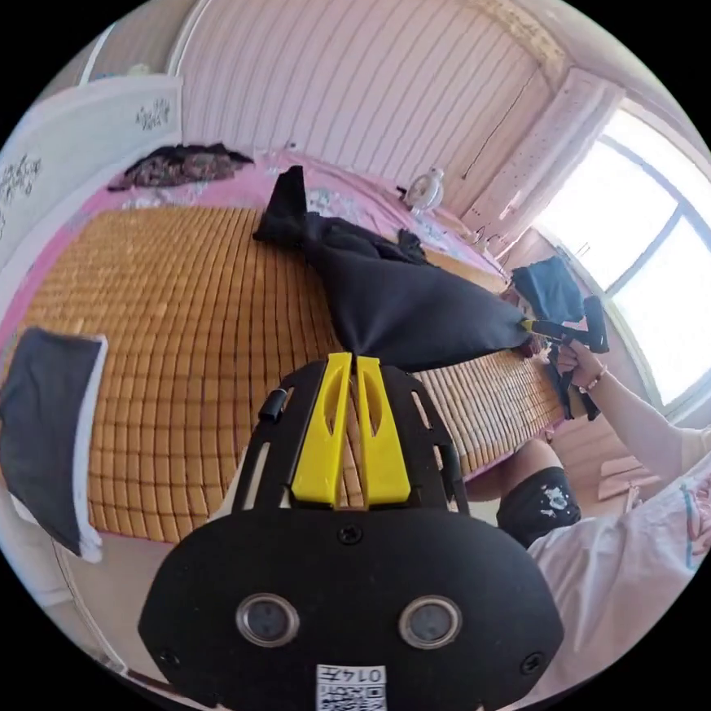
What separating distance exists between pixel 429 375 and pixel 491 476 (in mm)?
365

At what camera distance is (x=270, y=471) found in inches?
2.53

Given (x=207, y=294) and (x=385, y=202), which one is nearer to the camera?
(x=207, y=294)

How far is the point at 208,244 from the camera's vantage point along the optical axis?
44.6cm

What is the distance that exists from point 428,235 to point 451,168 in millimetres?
1215

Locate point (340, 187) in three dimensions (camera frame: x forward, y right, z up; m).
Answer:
(0.984, -0.082, 0.855)

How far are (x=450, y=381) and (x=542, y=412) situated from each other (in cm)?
43.5

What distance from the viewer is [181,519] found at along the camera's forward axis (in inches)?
7.45

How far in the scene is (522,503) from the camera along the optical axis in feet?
1.18

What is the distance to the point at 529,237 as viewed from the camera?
4.687 feet

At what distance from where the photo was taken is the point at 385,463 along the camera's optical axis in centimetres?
6.9

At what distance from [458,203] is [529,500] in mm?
2395

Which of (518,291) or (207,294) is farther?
(518,291)

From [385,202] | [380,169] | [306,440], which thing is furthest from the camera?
[380,169]

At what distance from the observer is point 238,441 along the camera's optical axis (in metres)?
0.28

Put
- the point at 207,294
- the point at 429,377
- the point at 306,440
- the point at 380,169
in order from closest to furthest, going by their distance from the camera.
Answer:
1. the point at 306,440
2. the point at 207,294
3. the point at 429,377
4. the point at 380,169

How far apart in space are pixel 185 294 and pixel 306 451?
0.44m

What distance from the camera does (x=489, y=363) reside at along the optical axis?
59.9cm

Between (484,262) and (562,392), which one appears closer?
(562,392)

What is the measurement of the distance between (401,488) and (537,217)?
7.355 ft

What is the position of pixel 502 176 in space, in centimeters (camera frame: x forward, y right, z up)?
(145.8, 135.8, 166.7)

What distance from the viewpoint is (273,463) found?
6.6 cm

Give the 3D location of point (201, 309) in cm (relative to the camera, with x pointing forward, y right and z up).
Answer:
(35.6, -27.9, 8.4)
